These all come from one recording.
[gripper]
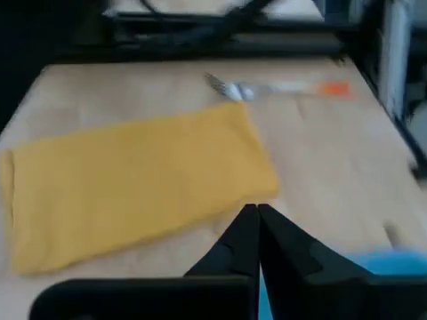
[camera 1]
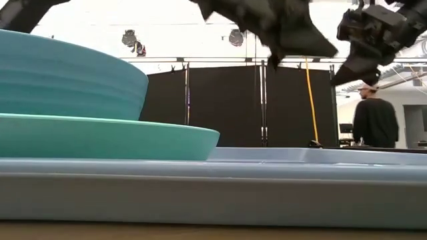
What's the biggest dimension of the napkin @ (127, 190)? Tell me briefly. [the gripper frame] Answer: Looks like 21.7cm.
